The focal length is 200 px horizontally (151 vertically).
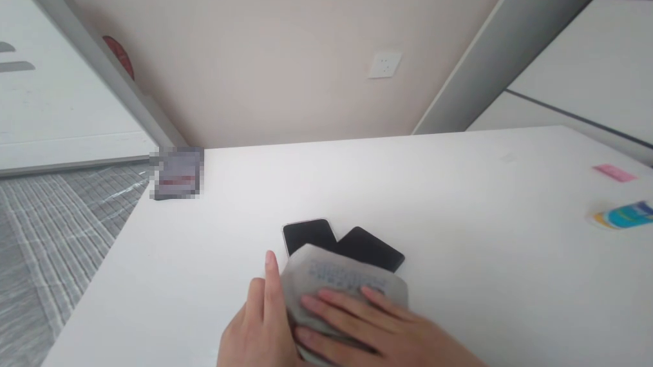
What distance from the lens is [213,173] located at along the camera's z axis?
1.264 feet

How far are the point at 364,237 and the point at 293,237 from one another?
0.096m

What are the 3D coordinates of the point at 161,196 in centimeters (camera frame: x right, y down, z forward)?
(-30.8, 3.4, 33.8)

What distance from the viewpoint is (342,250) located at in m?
0.277

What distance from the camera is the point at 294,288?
23.8 cm

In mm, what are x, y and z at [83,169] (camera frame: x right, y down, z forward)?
(-824, -60, 551)

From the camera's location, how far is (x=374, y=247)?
28.7 cm

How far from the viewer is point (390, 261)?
0.278m

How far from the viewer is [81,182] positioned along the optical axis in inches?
20.39

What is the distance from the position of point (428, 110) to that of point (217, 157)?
2.817 feet

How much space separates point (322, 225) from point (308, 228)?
0.069ft

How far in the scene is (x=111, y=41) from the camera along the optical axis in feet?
1.207

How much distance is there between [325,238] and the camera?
0.293m

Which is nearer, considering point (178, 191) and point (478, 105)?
point (178, 191)

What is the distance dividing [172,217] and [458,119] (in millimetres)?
956

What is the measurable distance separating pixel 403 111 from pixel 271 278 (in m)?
0.880

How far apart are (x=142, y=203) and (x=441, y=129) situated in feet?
3.291

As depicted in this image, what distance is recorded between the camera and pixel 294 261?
0.259m

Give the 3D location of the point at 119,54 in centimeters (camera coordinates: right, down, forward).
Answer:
(-55.2, -45.9, 41.8)
